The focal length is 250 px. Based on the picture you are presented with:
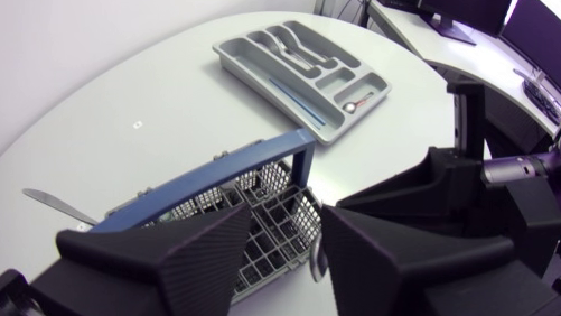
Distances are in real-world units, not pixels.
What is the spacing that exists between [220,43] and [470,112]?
0.557 meters

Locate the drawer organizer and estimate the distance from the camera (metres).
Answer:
(235,64), 0.512 metres

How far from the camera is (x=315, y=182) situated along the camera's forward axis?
42.9cm

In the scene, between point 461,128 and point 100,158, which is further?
point 100,158

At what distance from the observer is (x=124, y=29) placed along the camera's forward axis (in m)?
0.534

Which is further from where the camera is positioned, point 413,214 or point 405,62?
point 405,62

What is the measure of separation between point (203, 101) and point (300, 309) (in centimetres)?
43.1

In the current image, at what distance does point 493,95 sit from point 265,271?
2.371m

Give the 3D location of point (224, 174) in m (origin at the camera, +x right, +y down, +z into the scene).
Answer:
(-0.038, 0.011, 0.169)

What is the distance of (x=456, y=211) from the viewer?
136 mm

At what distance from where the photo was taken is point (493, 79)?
82.7 centimetres

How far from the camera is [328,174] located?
1.447 feet

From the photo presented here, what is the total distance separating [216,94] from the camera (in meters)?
0.528

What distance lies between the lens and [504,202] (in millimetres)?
107

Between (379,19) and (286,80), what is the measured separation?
905 millimetres

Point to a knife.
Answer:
[54,201]

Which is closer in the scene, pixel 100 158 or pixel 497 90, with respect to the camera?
pixel 100 158

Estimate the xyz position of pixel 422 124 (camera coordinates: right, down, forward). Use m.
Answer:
(0.349, -0.078, 0.551)

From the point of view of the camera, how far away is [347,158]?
46.5 cm
